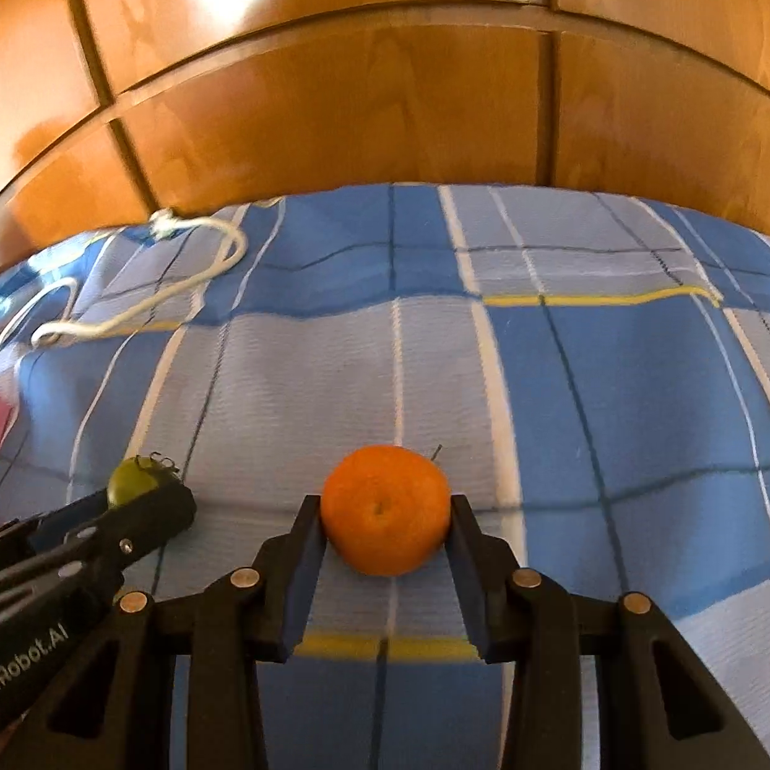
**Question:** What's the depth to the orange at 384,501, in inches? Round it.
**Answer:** 4 inches or so.

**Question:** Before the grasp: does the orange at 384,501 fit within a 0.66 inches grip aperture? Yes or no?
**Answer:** No

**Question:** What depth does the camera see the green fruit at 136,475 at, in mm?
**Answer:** About 120 millimeters from the camera.

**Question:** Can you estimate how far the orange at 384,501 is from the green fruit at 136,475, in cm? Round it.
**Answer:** ~10 centimeters

